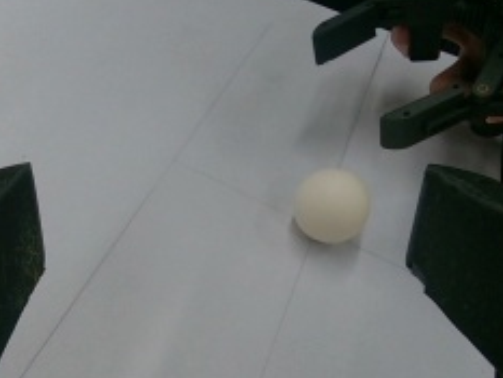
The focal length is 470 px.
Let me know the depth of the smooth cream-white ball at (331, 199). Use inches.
9.4 inches
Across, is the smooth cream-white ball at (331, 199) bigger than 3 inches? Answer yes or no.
no
